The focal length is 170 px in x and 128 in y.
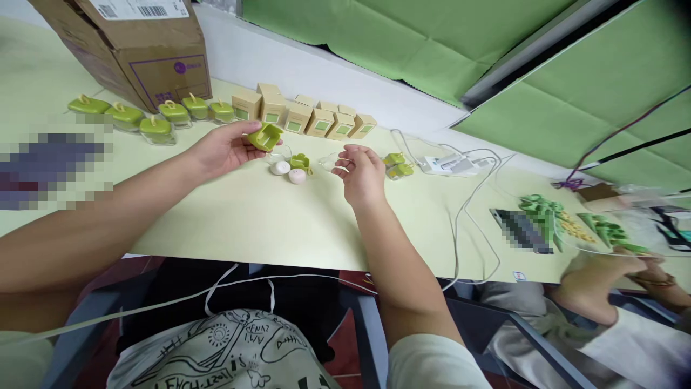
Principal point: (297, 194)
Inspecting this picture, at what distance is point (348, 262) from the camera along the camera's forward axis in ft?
1.042

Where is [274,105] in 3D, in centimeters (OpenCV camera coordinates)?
(-5.4, -27.3, 39.3)

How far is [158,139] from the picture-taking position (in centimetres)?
31.2

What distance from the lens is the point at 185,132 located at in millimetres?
357

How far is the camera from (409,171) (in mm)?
437

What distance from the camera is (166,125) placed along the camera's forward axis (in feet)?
0.992

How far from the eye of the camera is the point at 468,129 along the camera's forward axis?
586 millimetres

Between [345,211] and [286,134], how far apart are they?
303 mm

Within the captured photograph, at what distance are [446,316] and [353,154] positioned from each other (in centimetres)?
34.3

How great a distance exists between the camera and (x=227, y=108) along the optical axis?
37.1 cm

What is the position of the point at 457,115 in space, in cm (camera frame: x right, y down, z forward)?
(49.2, -32.3, 52.9)

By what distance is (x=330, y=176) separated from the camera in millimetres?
399

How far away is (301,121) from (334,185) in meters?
0.222

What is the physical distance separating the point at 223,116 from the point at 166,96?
11.1 cm

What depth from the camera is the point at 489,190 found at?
1.885 ft

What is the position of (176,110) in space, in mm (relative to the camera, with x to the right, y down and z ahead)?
(-231, -215, 327)
